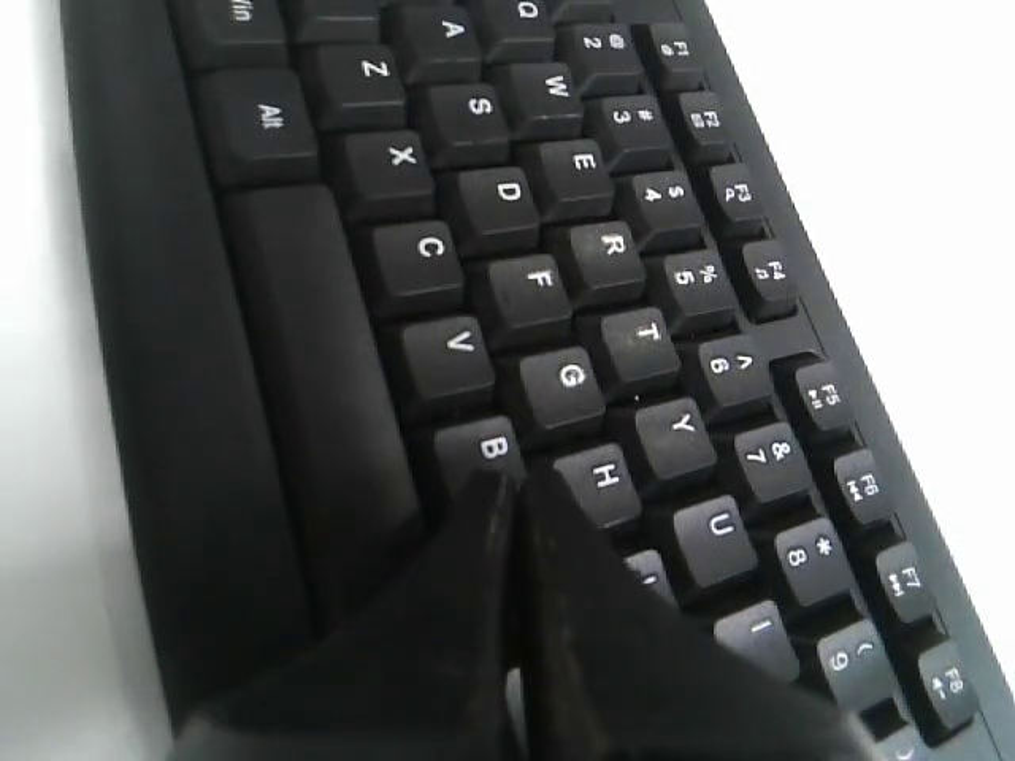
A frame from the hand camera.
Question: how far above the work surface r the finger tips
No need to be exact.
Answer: 1 inch

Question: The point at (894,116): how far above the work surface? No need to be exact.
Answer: 0 inches

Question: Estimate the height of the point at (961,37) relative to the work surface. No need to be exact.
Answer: 0 inches

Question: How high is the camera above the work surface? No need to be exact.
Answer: 5 inches

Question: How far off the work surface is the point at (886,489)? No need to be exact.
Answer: 1 inch

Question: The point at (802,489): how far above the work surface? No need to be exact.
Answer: 1 inch

